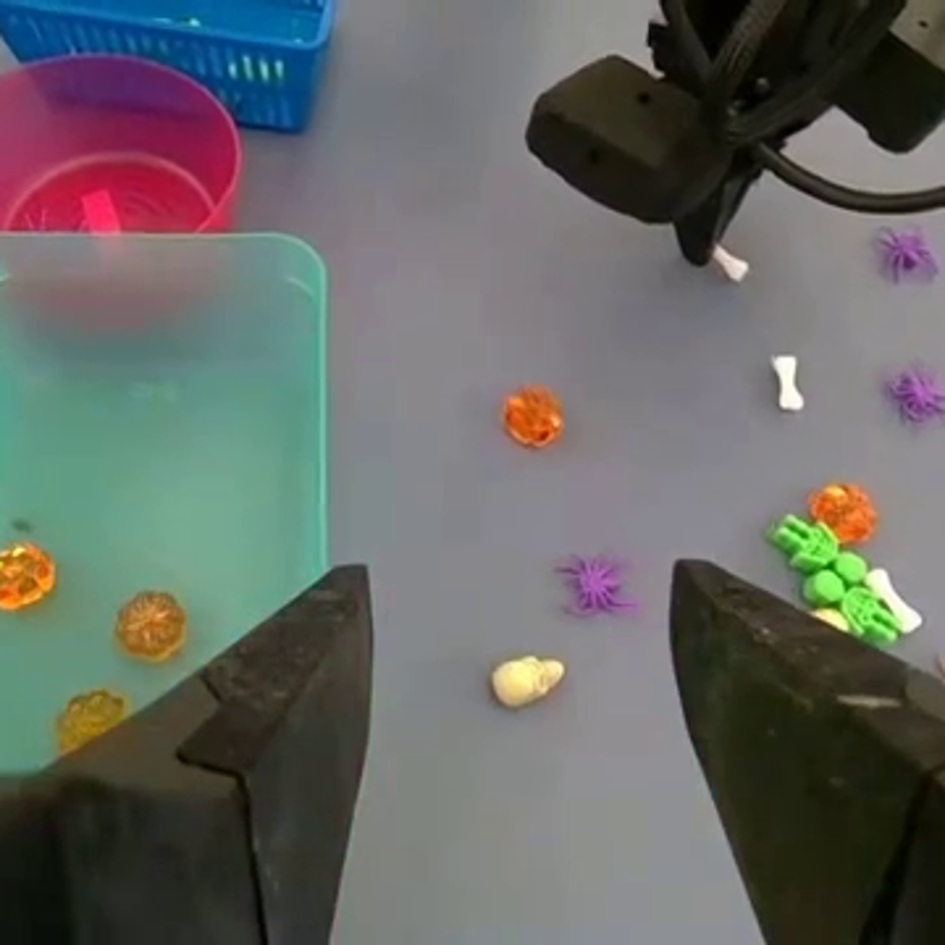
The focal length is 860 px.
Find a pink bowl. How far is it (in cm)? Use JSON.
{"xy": [85, 171], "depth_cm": 38.0}
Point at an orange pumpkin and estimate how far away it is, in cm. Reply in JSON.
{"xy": [534, 416], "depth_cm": 33.9}
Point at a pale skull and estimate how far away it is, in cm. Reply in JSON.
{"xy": [523, 681], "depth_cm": 28.3}
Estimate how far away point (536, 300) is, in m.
0.375
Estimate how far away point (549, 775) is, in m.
0.281
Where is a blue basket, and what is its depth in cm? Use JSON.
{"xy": [166, 48], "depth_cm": 36.2}
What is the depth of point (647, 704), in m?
0.295
